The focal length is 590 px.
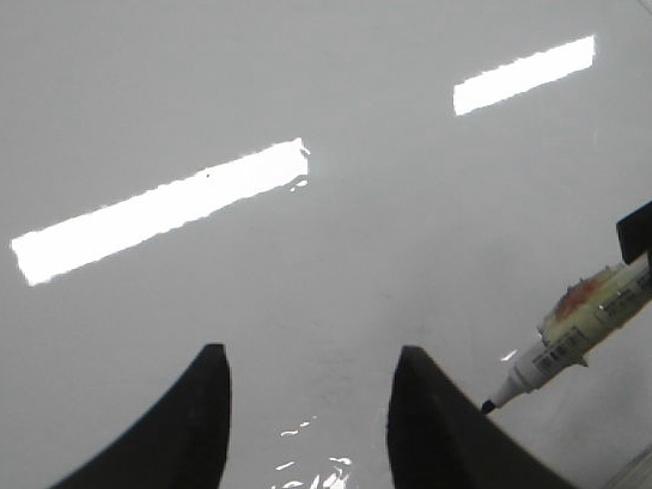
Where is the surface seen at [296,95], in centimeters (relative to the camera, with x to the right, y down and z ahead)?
(-2.1, -10.7, 41.9)

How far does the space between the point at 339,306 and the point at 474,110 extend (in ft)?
0.71

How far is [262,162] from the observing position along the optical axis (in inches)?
15.05

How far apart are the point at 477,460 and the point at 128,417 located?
9.73 inches

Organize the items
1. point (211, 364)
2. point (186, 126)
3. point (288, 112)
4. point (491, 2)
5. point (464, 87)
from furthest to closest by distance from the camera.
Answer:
point (491, 2) > point (464, 87) > point (288, 112) > point (186, 126) > point (211, 364)

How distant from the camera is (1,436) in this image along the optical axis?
27.0 centimetres

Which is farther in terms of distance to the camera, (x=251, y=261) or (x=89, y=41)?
(x=89, y=41)

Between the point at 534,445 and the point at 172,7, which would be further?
the point at 172,7

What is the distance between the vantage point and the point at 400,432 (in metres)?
0.11

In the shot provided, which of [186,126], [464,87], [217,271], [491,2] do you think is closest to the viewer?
[217,271]

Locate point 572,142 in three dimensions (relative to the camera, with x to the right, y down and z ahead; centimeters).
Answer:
(20.3, -8.4, 49.1)

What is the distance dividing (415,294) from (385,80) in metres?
0.18

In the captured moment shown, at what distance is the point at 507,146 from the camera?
1.523ft

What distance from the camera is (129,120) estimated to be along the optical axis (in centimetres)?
36.5

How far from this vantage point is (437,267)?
0.39 meters

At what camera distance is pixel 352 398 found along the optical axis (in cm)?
32.8

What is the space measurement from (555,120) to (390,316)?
0.835 feet

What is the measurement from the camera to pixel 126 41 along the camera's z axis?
393 millimetres

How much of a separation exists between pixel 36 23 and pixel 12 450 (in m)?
0.26

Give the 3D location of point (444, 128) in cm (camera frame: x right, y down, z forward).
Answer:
(9.1, -8.9, 45.1)

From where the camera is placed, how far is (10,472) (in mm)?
265

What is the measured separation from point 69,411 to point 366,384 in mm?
153
